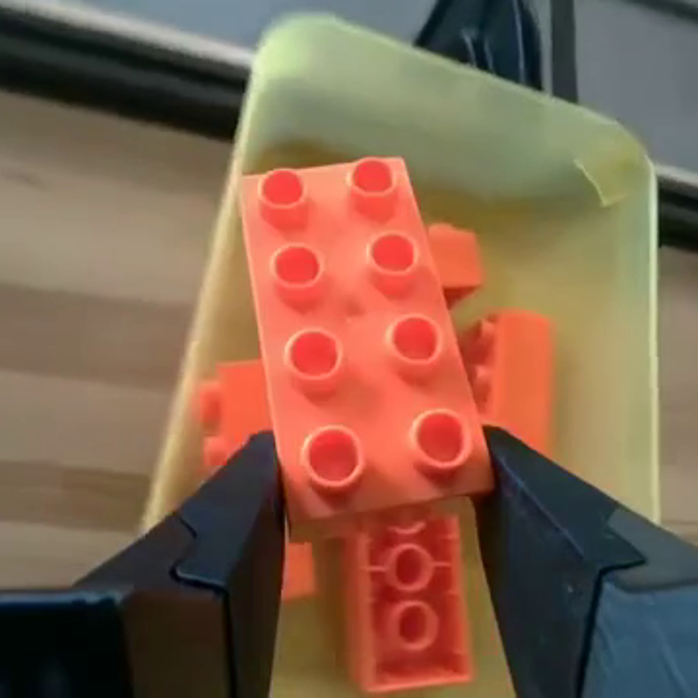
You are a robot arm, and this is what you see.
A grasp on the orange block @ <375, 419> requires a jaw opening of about 1.2 in.
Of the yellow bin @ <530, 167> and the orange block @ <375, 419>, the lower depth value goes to the orange block.
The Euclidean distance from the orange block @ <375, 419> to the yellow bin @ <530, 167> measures 6.3 in.
